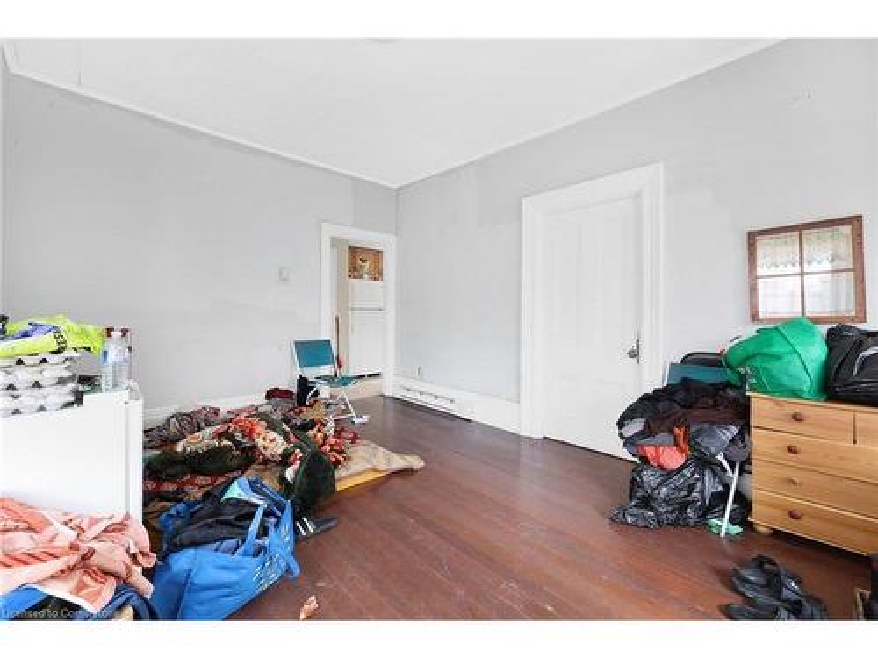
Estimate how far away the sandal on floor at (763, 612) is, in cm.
135.8
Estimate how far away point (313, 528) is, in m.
1.92
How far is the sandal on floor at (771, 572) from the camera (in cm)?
154.5
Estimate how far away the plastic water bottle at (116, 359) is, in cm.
151.1
